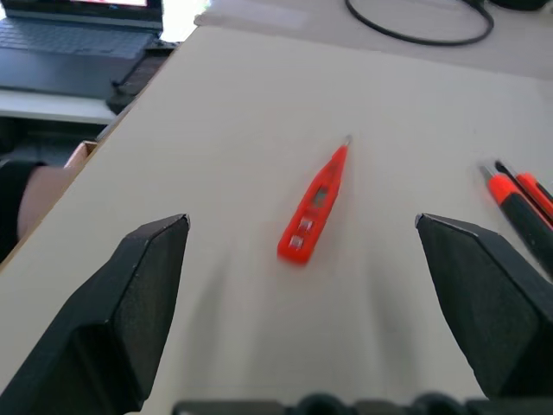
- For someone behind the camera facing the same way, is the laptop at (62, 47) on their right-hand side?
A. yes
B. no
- B. no
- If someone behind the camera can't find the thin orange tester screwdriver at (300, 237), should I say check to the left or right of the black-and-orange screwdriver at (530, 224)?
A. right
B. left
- B. left
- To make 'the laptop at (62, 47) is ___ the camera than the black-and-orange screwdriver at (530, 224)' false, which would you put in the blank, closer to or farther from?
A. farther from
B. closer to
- B. closer to
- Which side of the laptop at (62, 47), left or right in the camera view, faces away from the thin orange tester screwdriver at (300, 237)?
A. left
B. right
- A. left
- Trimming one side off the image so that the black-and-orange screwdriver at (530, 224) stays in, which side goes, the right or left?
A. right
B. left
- B. left
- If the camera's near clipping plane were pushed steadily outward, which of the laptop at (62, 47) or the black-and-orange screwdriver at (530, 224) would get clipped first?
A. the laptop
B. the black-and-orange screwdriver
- B. the black-and-orange screwdriver
